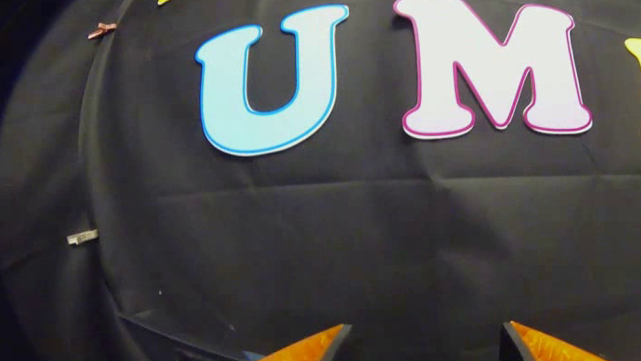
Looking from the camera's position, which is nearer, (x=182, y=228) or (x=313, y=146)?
(x=313, y=146)

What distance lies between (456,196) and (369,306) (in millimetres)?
276

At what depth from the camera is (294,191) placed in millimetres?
512

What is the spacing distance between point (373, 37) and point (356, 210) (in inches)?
13.51

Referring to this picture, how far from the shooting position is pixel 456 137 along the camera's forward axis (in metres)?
0.434

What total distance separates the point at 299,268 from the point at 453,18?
1.897 ft

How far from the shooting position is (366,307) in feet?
1.620

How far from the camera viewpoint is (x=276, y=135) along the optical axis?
20.22 inches

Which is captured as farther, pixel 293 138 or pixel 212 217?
pixel 212 217

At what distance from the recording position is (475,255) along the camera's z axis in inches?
17.06

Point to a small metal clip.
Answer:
(81, 238)

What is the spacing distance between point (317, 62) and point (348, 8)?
138 millimetres

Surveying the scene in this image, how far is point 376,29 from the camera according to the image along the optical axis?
460 millimetres

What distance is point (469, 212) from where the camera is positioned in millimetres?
433

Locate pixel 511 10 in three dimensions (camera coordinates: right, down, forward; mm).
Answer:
(305, -386, 389)

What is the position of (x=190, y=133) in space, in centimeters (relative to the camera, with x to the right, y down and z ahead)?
(-27.5, -11.1, 56.6)

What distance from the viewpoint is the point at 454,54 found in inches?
16.75
